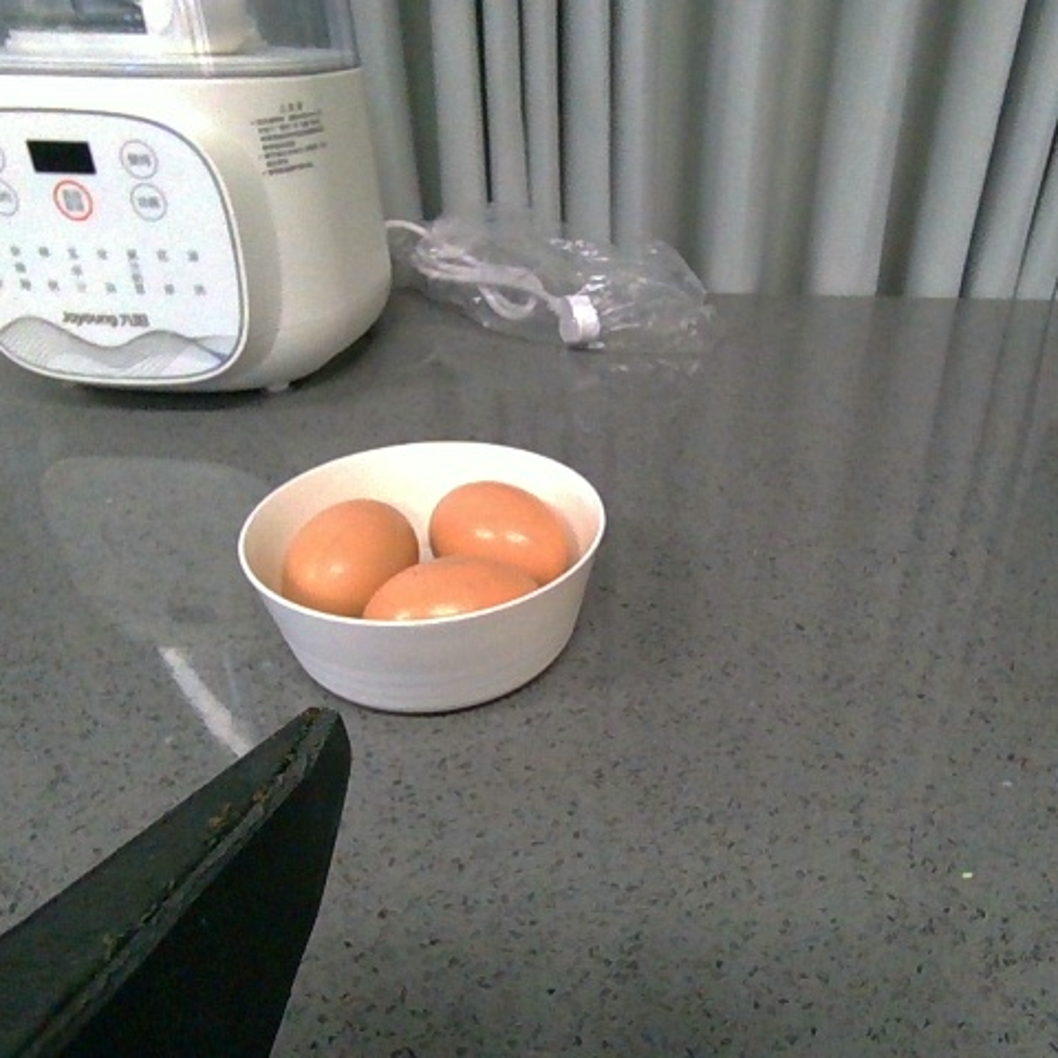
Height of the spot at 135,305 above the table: 6.5 cm.
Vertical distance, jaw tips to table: 12.1 cm.
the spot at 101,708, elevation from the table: 0.0 cm.
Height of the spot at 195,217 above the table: 10.8 cm.
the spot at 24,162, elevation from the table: 13.2 cm.
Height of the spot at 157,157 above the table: 13.5 cm.
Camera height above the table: 19.2 cm.
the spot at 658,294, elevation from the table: 3.3 cm.
